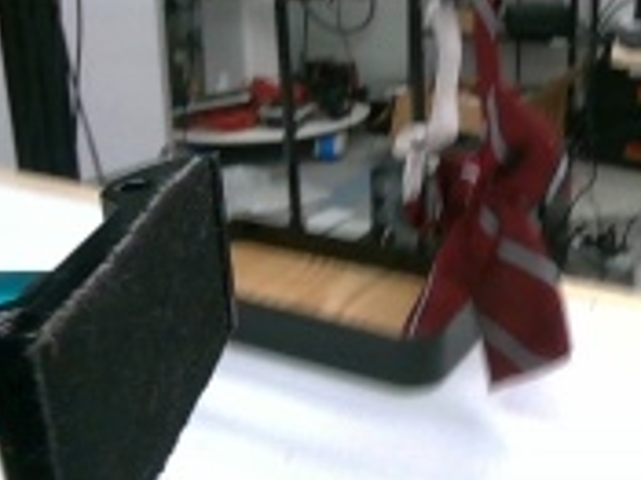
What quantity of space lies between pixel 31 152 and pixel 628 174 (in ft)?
6.998

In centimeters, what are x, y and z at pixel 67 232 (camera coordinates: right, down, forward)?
(-17.7, -0.7, 61.6)

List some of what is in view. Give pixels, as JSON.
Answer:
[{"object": "bow tie", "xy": [485, 207]}]

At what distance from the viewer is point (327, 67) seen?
3333 mm

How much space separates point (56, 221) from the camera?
640 mm

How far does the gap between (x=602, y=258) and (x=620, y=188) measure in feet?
2.410

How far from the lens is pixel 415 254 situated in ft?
1.542

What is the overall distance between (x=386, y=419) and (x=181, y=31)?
10.081 ft

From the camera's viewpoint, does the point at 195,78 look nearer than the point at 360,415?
No

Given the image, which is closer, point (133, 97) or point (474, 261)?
point (474, 261)

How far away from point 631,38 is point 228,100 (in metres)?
1.875

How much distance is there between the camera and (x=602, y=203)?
254.2 cm

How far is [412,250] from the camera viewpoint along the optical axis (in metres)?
0.472

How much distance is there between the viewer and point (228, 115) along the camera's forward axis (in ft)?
10.014

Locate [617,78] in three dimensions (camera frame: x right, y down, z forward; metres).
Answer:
(1.080, -0.585, 2.742)

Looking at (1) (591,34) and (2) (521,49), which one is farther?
(2) (521,49)

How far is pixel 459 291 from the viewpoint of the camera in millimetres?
367

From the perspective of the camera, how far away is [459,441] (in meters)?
0.346
